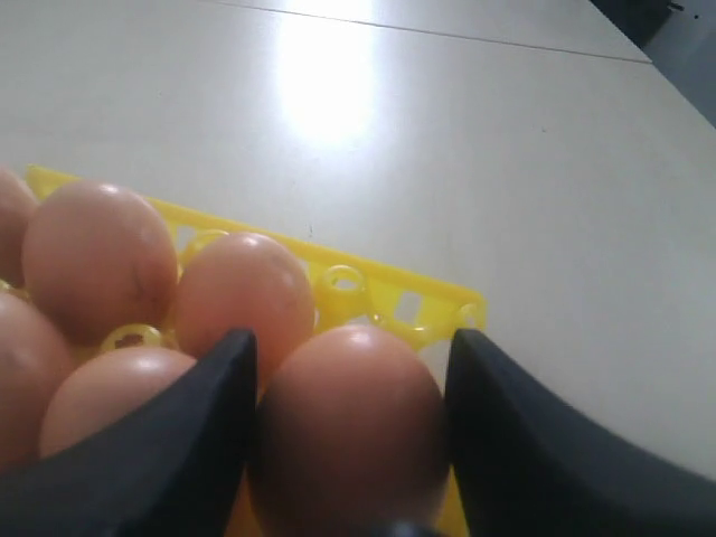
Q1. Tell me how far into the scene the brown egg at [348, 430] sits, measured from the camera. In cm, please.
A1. Depth: 10.4cm.

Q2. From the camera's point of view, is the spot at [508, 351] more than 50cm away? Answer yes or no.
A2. no

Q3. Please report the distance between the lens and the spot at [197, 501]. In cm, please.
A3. 7.9cm from the camera.

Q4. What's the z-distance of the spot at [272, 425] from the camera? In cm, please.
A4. It's roughly 11.2cm from the lens.

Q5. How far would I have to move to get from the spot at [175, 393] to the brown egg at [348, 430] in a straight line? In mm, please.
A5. My estimate is 34mm.

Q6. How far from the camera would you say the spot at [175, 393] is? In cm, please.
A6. Estimated at 8.7cm.

